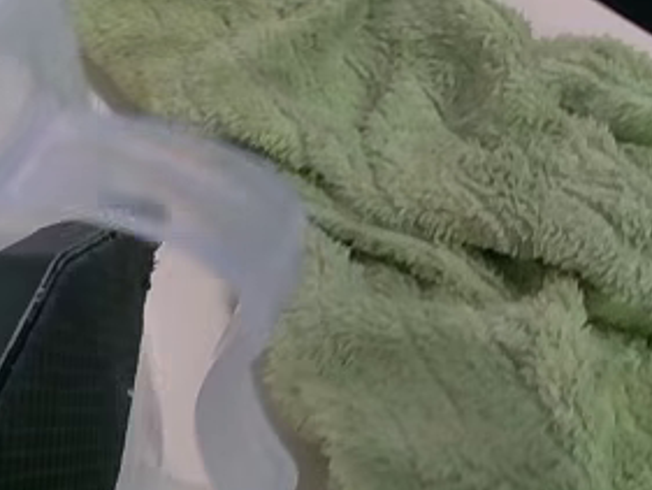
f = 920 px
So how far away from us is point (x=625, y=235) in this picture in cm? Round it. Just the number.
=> 16
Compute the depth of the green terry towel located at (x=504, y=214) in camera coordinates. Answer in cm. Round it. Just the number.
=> 16
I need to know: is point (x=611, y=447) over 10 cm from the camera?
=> Yes
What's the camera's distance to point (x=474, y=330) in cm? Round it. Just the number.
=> 15
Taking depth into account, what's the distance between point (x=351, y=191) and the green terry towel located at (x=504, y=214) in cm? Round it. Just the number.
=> 3
